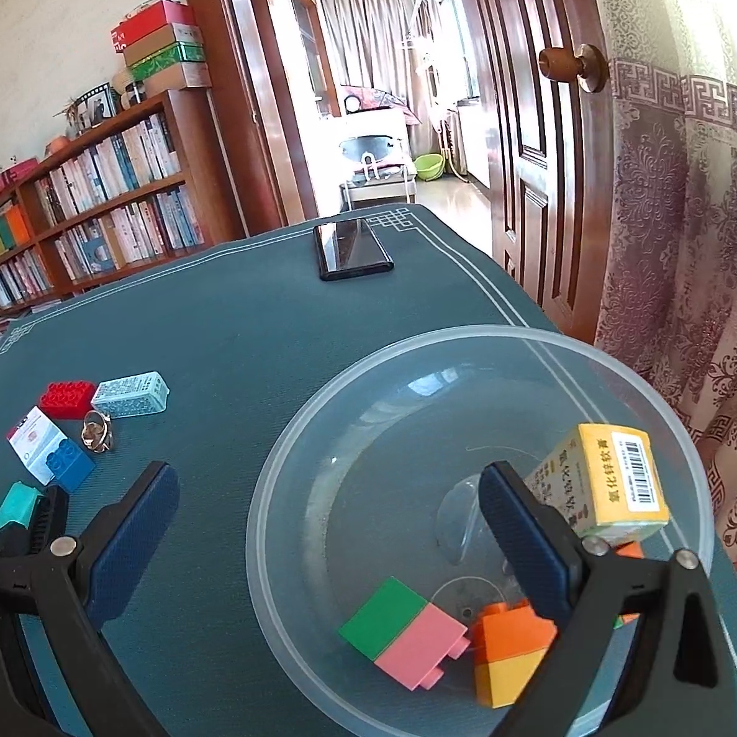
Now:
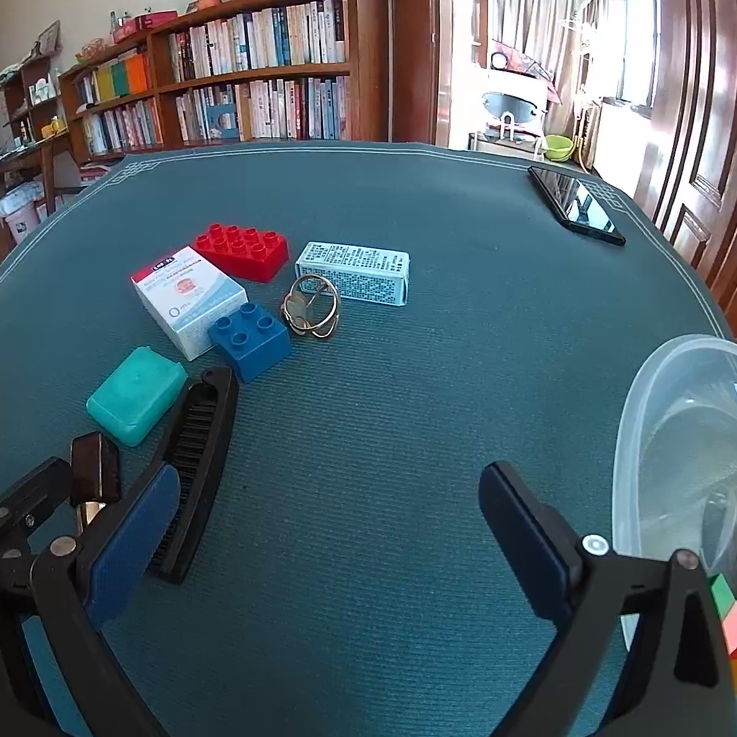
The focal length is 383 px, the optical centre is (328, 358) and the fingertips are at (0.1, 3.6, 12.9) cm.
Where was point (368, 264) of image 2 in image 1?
[129, 390]
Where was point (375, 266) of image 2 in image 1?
[133, 389]
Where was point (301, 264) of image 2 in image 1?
[93, 402]
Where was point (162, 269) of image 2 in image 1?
[21, 427]
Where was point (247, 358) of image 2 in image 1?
[63, 477]
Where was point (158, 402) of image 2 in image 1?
[25, 515]
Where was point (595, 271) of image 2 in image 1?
[332, 319]
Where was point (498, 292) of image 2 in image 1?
[235, 375]
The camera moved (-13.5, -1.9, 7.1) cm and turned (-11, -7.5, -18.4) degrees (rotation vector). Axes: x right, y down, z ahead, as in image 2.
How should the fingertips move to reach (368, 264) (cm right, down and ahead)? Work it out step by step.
Same point in image 1: (129, 390)
Lens distortion: too large to triangulate
Depth by eye ≈ 21.4 cm
Right of the camera ≈ 2.3 cm
Down from the camera ≈ -5.4 cm
From the fingertips = (right, down, depth) - fingertips = (2.3, -5.4, 21.4) - (0.1, 3.6, 12.9) = (2.2, -9.0, 8.5) cm
Between the fingers? no
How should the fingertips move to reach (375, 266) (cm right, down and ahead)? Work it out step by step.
Same point in image 1: (133, 389)
Lens distortion: too large to triangulate
Depth by eye ≈ 21.3 cm
Right of the camera ≈ 2.7 cm
Down from the camera ≈ -5.3 cm
From the fingertips = (right, down, depth) - fingertips = (2.7, -5.3, 21.3) - (0.1, 3.6, 12.9) = (2.6, -8.9, 8.4) cm
Between the fingers? no
